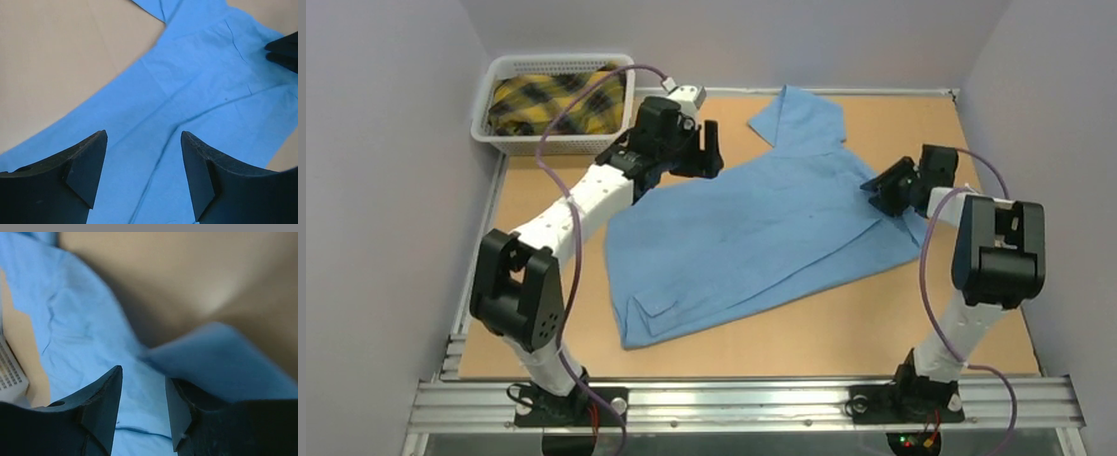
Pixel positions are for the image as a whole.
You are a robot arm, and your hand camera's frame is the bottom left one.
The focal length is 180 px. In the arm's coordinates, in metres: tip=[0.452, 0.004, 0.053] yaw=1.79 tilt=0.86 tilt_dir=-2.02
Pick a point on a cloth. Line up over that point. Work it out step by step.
Cloth: pixel (80, 330)
Where the gripper would land: (149, 365)
Offset right in the image ≈ -0.098 m
Offset up in the image ≈ 0.014 m
Image right, in the arm's axes = (cos(yaw), sin(yaw)) = (cos(1.79), sin(1.79)) = (-0.217, 0.976)
Image up, in the arm's axes = (-sin(yaw), cos(yaw)) = (-0.976, -0.217)
Move = offset right · image right + offset up · image up = -0.098 · (-0.217, 0.976) + 0.014 · (-0.976, -0.217) = (0.008, -0.099) m
Target = tip + move = (0.452, 0.004) + (0.008, -0.099) = (0.460, -0.095) m
Distance to move = √(0.008² + (-0.099)²) = 0.099 m
Already lined up (within 0.02 m)? 0.099 ≥ 0.02, so no
